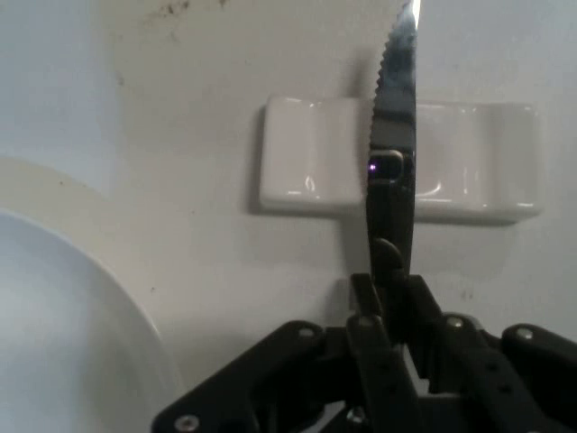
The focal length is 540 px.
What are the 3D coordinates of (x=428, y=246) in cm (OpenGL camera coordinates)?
(5.6, -1.2, -21.9)

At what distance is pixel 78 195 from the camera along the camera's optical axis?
0.714 feet

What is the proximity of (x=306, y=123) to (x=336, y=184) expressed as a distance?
0.026m

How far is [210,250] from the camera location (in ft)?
0.713

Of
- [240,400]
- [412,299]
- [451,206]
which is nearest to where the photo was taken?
[240,400]

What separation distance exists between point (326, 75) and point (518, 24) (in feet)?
0.267

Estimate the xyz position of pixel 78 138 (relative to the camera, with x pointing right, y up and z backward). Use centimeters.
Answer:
(-8.4, 3.1, -21.9)

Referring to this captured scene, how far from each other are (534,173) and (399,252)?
0.220ft

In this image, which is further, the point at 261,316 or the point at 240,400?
the point at 261,316

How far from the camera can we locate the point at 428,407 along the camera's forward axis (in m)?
0.106

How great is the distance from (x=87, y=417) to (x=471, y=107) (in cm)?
18.8

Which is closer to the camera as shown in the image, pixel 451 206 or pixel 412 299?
pixel 412 299

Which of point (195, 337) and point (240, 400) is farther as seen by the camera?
point (195, 337)

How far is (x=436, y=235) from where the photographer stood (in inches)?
8.64

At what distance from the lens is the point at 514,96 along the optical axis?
223mm

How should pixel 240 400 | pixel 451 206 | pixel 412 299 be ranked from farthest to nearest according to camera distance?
pixel 451 206
pixel 412 299
pixel 240 400

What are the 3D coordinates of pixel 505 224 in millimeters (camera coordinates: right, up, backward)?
(87, -3, -220)

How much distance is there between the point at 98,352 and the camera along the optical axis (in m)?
0.207

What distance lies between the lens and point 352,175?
0.206 metres

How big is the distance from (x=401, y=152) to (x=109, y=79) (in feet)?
0.396

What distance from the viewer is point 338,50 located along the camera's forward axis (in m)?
0.223

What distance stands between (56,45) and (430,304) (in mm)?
176

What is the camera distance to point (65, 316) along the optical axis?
0.683 ft
